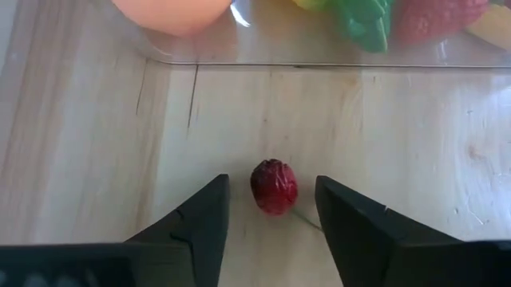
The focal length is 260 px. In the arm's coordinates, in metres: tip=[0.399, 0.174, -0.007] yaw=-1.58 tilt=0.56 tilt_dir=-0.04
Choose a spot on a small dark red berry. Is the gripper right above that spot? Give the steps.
Small dark red berry: at (274, 186)
Spot straight below the gripper: (279, 186)
Error right in the picture ≈ -0.004 m
Error up in the picture ≈ 0.000 m
Picture right, in the arm's axes = (cos(yaw), sin(yaw)) = (cos(-1.58), sin(-1.58)) = (-0.009, -1.000)
Picture up, in the arm's axes = (-sin(yaw), cos(yaw)) = (1.000, -0.009)
Move = error right × picture right + error up × picture up = -0.004 × (-0.009, -1.000) + 0.000 × (1.000, -0.009) = (0.000, 0.004) m
Target = tip + move = (0.399, 0.174) + (0.000, 0.004) = (0.399, 0.178) m
Distance to move = √(0.000² + 0.004²) = 0.004 m
Lined up (within 0.02 m)? 0.004 < 0.02, so yes
